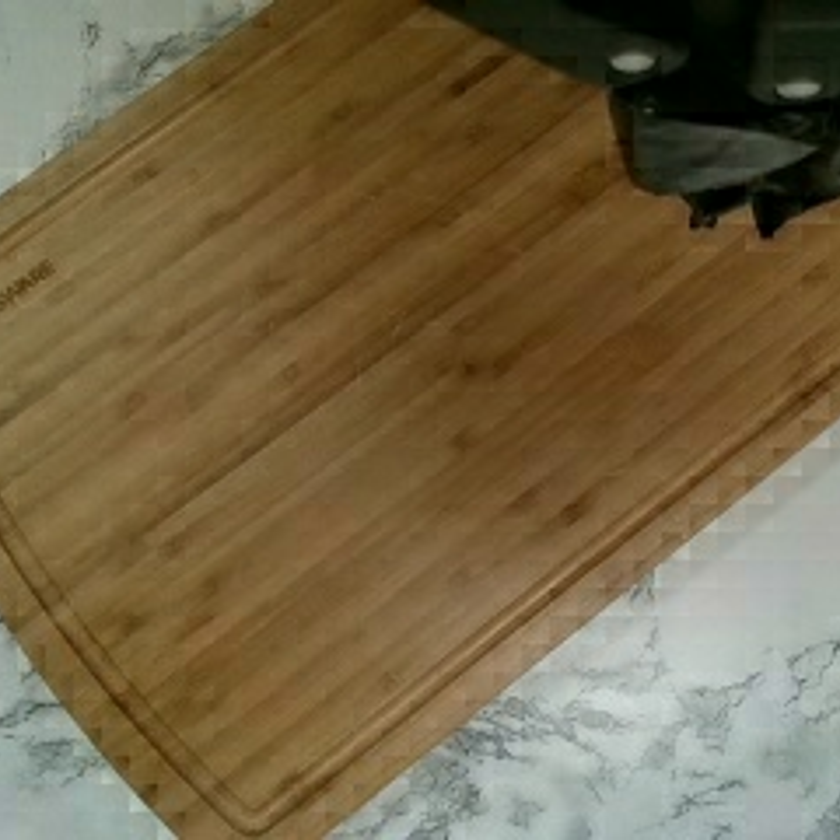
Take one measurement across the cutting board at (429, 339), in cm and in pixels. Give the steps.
Real size ≈ 29.4 cm
Edges: (200, 56), (629, 586)
Size in pixels = sqrt((629 - 200)^2 + (586 - 56)^2) = 682 px
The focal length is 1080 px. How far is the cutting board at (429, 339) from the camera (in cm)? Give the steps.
Distance = focal length * real size / size in pixels = 1080 * 29.4 / 682 = 46.6 cm
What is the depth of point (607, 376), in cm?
44.2
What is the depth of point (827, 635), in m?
0.434
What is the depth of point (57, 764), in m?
0.424
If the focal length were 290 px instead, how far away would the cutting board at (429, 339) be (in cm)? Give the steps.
Distance = focal length * real size / size in pixels = 290 * 29.4 / 682 = 12.5 cm
